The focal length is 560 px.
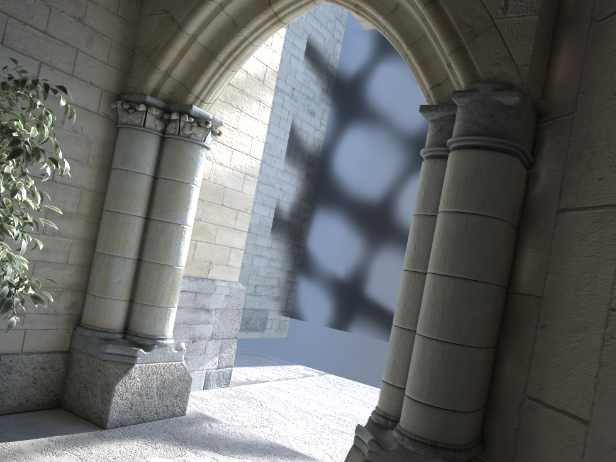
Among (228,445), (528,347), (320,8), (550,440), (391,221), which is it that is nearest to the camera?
(550,440)

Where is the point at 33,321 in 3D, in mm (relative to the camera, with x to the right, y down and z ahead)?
(-1393, 462, 2801)

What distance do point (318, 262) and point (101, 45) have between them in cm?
227

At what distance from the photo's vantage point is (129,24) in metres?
3.09

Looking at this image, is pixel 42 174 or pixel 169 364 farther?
pixel 169 364

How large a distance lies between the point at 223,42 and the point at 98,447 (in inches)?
83.4

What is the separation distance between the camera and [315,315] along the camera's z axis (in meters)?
9.26

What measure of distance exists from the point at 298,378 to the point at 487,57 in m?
3.57

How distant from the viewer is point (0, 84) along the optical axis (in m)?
2.11

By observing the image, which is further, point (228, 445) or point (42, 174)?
point (228, 445)

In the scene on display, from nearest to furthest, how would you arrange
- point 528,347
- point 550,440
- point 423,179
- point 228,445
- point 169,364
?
point 550,440, point 528,347, point 423,179, point 228,445, point 169,364

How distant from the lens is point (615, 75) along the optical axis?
187 cm

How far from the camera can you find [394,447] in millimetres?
1997

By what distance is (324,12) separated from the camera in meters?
8.21

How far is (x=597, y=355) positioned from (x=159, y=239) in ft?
7.13

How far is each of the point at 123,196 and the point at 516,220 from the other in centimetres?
197

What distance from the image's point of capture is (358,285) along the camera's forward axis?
14.0ft

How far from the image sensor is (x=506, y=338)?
2.13 meters

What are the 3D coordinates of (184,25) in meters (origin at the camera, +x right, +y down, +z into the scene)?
(-0.64, -1.06, 2.94)

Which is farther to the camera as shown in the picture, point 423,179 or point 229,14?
point 229,14

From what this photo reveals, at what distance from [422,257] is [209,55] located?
1662 mm

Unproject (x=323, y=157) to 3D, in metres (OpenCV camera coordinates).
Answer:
(0.12, -0.60, 4.61)

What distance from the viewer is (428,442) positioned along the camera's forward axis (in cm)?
192
